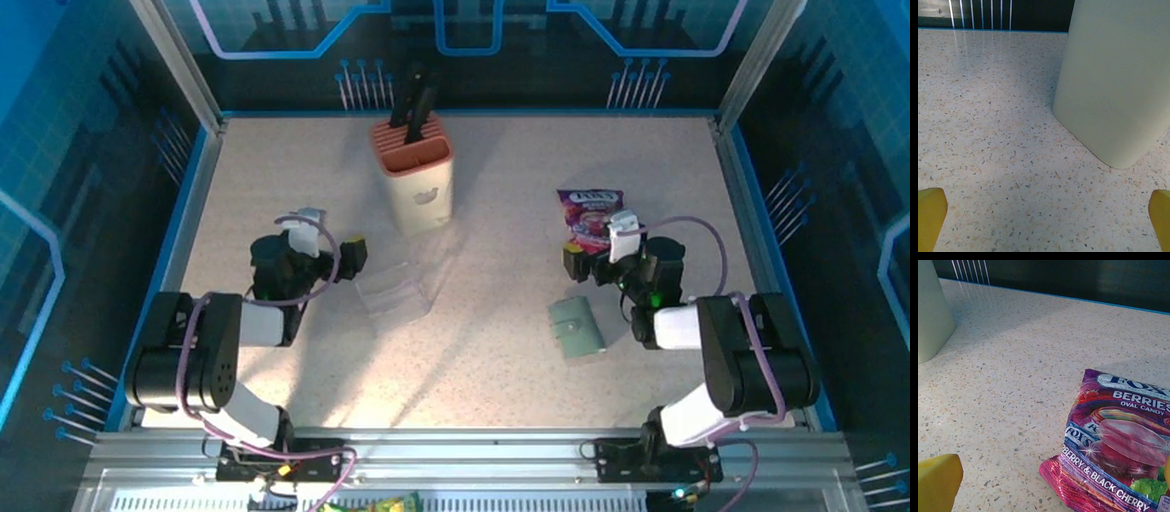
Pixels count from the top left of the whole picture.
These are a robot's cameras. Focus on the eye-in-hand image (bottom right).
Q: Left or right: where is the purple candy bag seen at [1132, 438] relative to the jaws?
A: For the purple candy bag seen at [1132, 438], it's right.
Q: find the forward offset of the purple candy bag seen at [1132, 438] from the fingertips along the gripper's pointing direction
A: Something like 5.0 centimetres.
